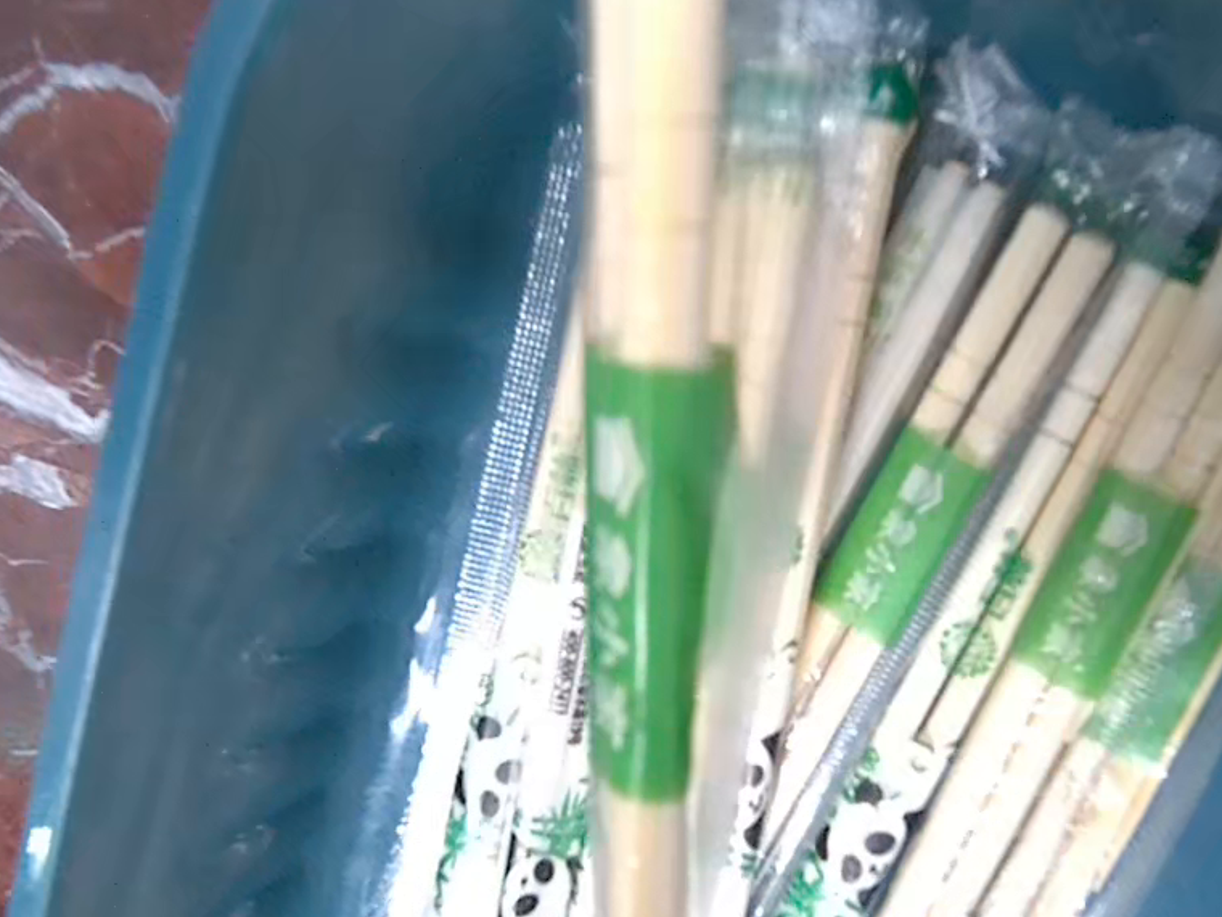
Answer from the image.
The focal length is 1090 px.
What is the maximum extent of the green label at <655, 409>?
32 mm
